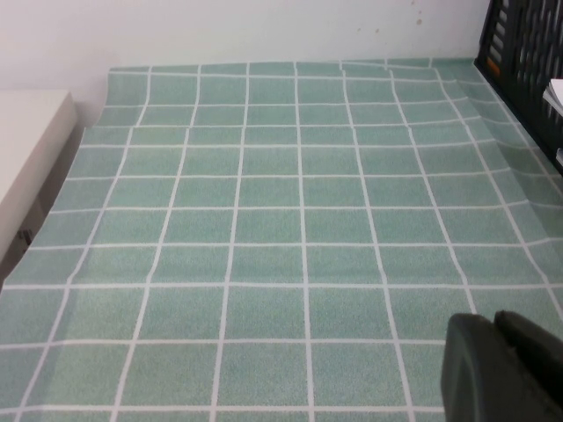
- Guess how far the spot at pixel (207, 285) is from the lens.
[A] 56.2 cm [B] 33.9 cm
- B
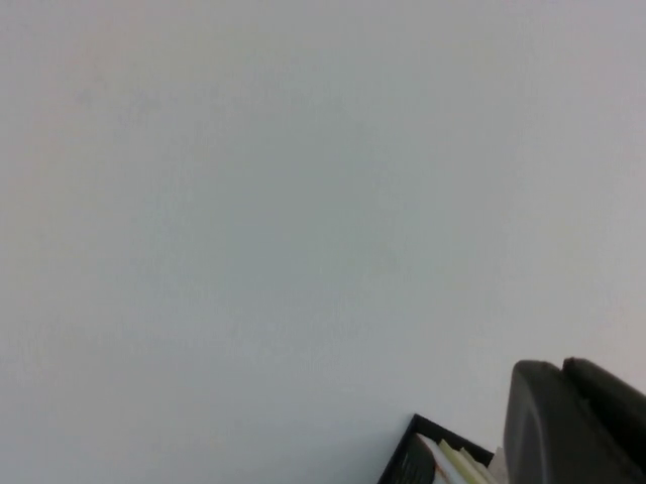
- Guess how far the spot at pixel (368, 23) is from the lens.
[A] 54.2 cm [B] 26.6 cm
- A
